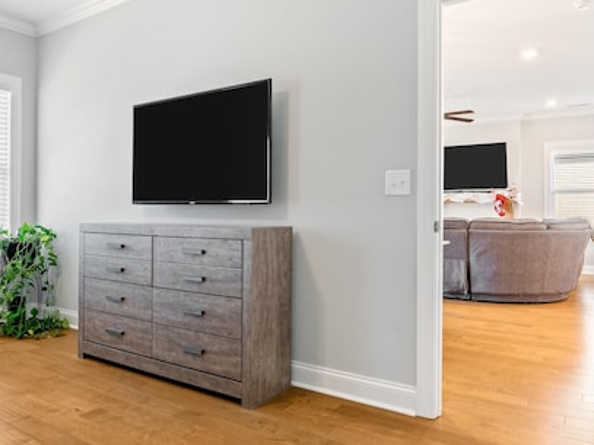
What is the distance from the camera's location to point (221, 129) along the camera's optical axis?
9.14ft

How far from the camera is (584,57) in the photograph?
519 cm

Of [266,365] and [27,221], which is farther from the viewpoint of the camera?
[27,221]

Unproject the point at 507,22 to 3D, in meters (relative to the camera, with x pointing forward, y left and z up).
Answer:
(4.22, -1.81, 1.73)

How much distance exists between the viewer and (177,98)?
3.02m

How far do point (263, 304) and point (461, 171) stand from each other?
6906mm

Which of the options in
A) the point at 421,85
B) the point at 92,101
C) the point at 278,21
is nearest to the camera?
the point at 421,85

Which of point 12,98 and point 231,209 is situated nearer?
point 231,209

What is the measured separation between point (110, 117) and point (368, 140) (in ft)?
7.25

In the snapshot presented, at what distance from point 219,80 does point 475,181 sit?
6466 millimetres

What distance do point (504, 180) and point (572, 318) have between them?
418 cm

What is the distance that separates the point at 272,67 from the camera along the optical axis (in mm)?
2790

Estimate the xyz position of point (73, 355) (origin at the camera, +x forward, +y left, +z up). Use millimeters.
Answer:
(3181, 1483, -880)

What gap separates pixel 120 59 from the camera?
3.60 metres

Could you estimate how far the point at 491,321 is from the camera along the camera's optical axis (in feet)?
14.1

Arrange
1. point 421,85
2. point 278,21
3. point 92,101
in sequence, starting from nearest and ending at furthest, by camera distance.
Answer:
point 421,85 → point 278,21 → point 92,101

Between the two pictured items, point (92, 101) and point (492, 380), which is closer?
point (492, 380)

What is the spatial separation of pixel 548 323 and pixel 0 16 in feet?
17.4

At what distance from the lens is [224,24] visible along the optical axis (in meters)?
3.00

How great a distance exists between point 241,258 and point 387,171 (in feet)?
2.73

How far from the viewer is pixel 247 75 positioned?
289cm

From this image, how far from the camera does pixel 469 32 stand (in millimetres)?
4469

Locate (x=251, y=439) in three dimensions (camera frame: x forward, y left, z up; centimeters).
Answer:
(202, 19, -90)
